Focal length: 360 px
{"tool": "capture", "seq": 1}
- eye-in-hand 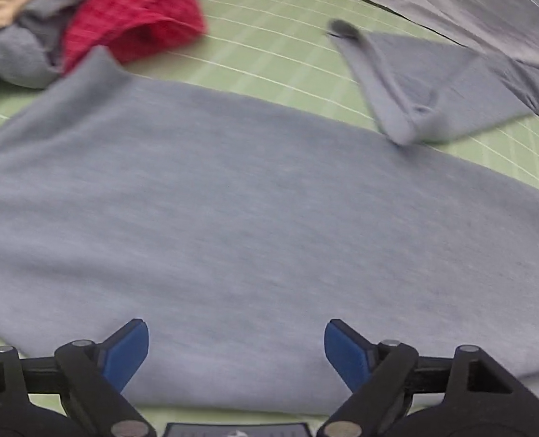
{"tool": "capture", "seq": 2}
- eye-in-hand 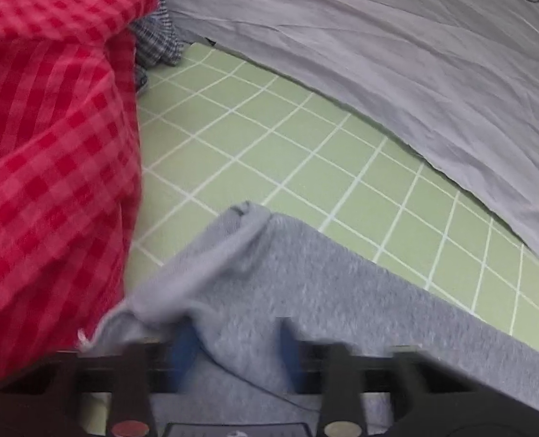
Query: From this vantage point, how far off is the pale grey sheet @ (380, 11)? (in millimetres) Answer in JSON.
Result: {"value_mm": 272}
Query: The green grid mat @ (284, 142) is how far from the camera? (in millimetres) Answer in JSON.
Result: {"value_mm": 268}
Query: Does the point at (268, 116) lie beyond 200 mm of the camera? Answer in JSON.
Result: {"value": true}
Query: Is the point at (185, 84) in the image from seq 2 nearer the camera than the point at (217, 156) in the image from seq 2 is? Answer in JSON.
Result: {"value": false}
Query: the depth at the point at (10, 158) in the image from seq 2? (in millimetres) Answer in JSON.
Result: {"value_mm": 118}
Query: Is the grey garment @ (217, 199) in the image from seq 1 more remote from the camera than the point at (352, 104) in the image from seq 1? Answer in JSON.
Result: {"value": false}
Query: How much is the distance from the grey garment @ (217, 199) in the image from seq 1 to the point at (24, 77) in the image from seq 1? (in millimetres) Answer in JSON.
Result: {"value_mm": 223}
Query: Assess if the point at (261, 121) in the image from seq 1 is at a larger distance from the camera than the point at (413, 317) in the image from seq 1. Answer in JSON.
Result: {"value": true}
